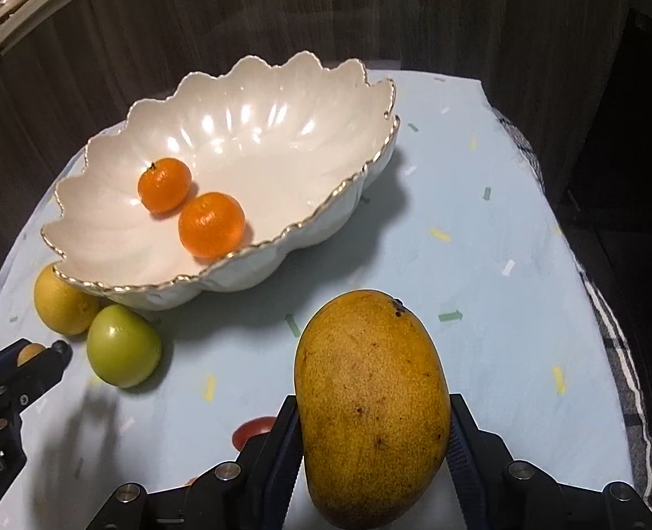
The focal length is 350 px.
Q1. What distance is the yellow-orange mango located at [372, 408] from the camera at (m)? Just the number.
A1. 0.088

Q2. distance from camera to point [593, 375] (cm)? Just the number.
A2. 14.6

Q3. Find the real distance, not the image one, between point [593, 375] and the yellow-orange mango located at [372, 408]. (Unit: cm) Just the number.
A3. 14.7

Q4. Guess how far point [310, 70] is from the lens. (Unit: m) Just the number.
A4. 0.303

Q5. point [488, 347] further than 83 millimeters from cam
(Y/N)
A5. Y

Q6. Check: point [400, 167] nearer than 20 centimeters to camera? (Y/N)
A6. N

